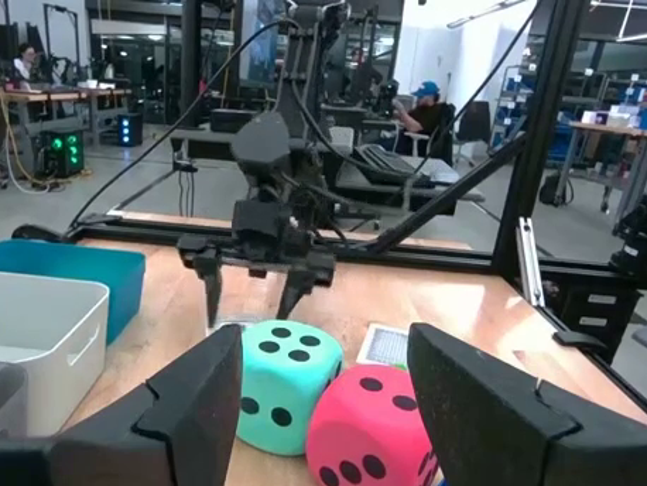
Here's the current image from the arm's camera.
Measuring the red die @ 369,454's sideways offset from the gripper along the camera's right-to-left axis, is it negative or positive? negative
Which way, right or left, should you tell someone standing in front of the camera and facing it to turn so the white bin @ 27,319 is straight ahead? right
